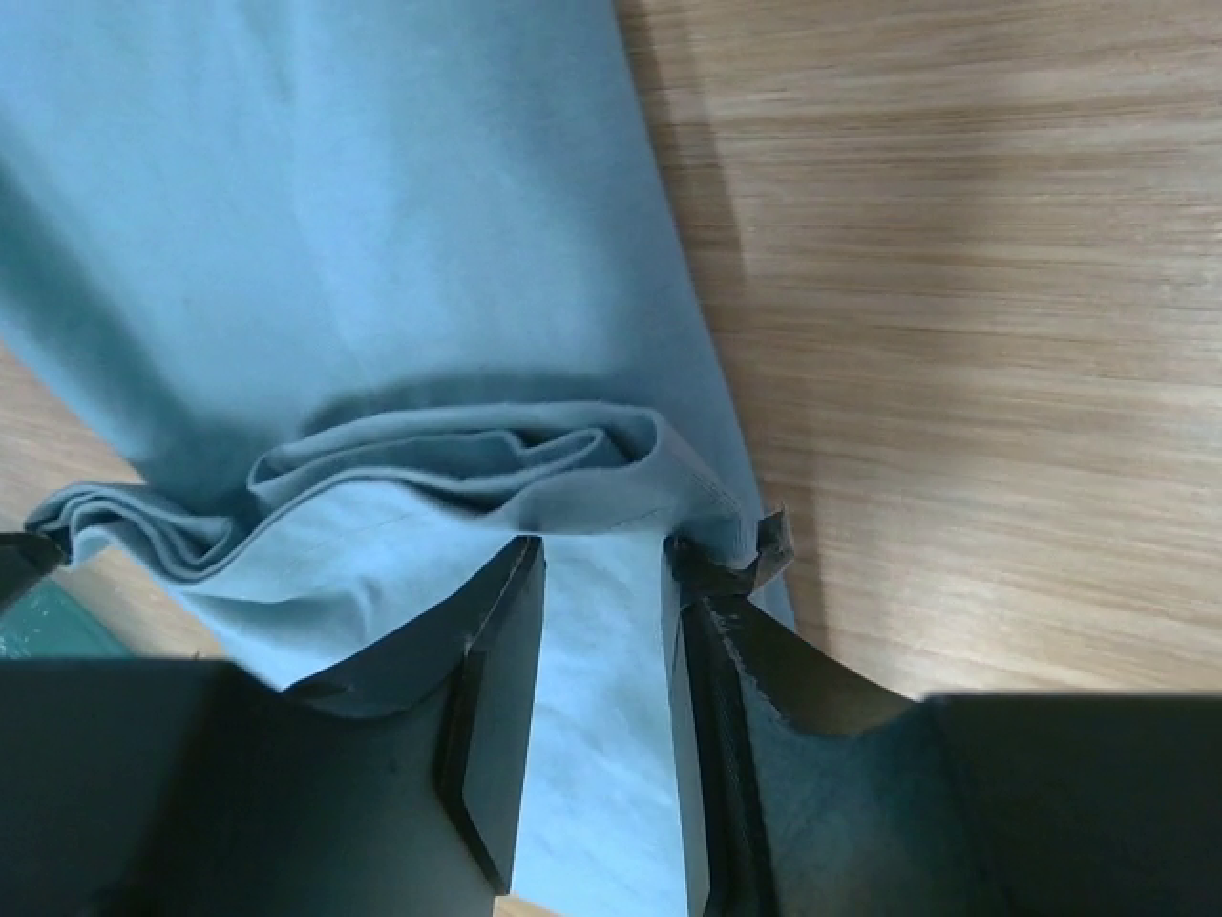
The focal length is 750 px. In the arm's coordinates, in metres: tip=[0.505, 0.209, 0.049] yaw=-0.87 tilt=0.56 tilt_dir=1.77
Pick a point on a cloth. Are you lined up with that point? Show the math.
Cloth: pixel (340, 258)
Where the gripper would land: (605, 541)
Error right in the image ≈ -0.076 m
Error up in the image ≈ 0.040 m
Image right, in the arm's axes = (cos(yaw), sin(yaw)) = (cos(-0.87), sin(-0.87)) = (0.645, -0.764)
Image up, in the arm's axes = (-sin(yaw), cos(yaw)) = (0.764, 0.645)
Move = error right × image right + error up × image up = -0.076 × (0.645, -0.764) + 0.040 × (0.764, 0.645) = (-0.018, 0.084) m
Goal = tip + move = (0.505, 0.209) + (-0.018, 0.084) = (0.487, 0.293) m
Length of the move = √((-0.018)² + 0.084²) = 0.086 m
Lined up (within 0.02 m)? 0.086 ≥ 0.02, so no
